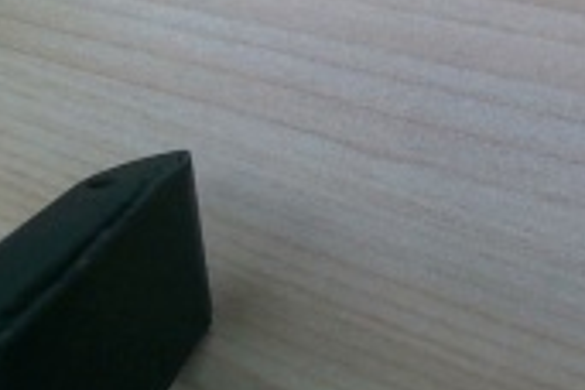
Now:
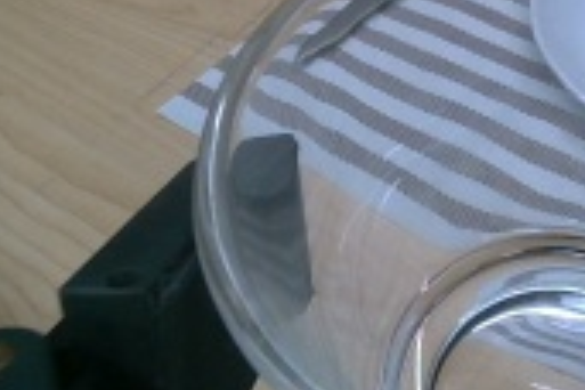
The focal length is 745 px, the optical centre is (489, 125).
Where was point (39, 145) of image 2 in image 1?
out of view
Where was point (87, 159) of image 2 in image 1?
out of view
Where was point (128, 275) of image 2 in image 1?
on the gripper
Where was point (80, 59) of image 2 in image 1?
out of view
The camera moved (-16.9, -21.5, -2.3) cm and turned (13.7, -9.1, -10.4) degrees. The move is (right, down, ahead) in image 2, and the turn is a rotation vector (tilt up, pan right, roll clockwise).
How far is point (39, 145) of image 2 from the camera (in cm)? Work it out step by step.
In image 1: out of view, so can't triangulate
Estimated depth ~ 34.7 cm
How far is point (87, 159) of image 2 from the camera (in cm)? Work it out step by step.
In image 1: out of view, so can't triangulate
Estimated depth ~ 34.1 cm
